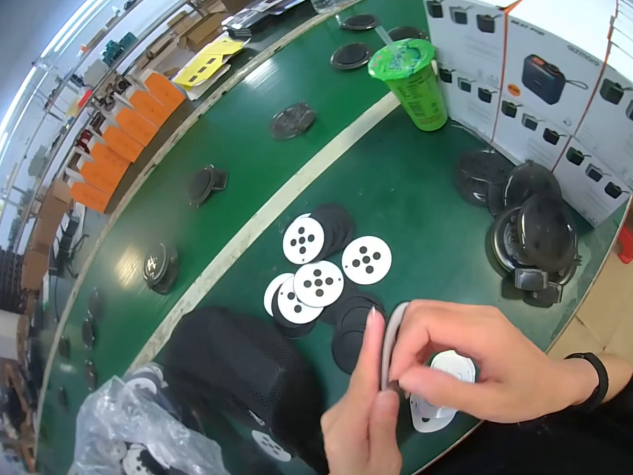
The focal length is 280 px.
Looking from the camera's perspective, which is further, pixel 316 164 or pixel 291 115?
pixel 291 115

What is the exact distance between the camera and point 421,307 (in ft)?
0.457

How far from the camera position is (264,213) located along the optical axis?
443 millimetres

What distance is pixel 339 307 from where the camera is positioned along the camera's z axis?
34.2 cm

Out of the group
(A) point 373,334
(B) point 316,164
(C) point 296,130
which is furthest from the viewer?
(C) point 296,130

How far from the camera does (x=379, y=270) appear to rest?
34.5cm

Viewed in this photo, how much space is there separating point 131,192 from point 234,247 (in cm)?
46.4

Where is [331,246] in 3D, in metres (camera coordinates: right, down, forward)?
(0.019, 0.012, 0.363)

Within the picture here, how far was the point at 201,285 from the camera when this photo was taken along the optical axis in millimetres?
448

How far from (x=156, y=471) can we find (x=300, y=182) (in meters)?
0.552

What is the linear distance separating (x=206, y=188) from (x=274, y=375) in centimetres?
37.0

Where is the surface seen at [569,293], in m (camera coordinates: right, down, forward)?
(0.308, 0.061, 0.238)

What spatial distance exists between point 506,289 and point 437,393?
226 mm

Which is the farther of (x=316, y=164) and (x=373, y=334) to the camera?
(x=316, y=164)

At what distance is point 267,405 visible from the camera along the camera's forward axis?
261 millimetres

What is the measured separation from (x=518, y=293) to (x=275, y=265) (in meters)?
0.327

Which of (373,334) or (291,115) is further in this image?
(291,115)

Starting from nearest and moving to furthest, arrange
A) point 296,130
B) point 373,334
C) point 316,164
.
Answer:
point 373,334, point 316,164, point 296,130

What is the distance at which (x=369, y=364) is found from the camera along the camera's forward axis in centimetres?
14.2

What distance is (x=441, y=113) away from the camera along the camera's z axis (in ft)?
1.142

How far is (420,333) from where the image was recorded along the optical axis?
5.27 inches

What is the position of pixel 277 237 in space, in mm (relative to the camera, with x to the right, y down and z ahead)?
(-58, -1, 419)

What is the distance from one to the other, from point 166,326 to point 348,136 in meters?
0.459
